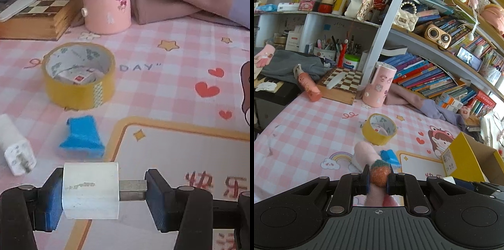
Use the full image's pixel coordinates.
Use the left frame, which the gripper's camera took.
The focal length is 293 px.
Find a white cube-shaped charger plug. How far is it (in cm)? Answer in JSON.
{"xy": [91, 191], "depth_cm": 11.9}
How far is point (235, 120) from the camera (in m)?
0.32
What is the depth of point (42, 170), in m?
0.29
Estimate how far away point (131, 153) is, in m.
0.29
